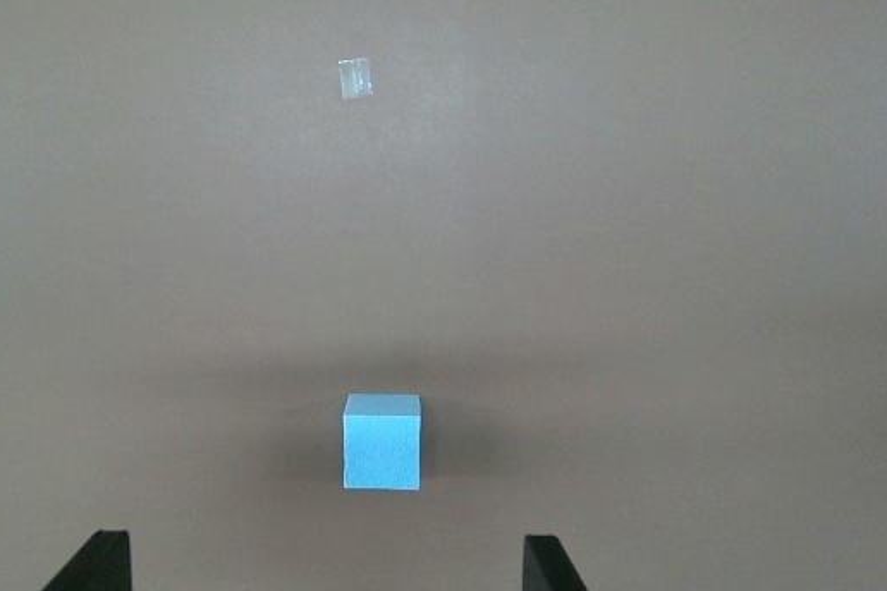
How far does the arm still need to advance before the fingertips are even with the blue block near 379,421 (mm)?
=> 345
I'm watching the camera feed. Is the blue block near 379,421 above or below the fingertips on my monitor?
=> above
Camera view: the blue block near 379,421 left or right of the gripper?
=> right
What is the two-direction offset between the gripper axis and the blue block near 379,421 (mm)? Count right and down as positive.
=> (15, 65)
